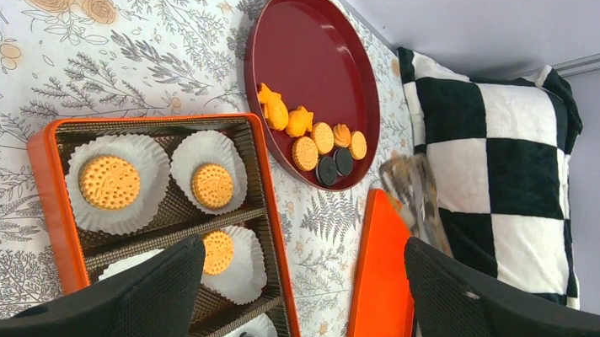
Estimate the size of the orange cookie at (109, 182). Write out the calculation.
True span ≈ 4.6 cm
Edges: (109, 156), (109, 209)
Span in pixels = 209 − 156 = 53 px
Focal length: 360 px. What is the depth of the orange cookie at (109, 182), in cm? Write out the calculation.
Depth = focal length × true span ÷ span in pixels = 360 × 4.6 ÷ 53 = 31.2 cm
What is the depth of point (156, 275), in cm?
10.1
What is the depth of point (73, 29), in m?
0.313
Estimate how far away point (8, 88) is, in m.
0.275
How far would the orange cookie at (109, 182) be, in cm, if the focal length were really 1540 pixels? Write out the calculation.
Depth = focal length × true span ÷ span in pixels = 1540 × 4.6 ÷ 53 = 133.7 cm
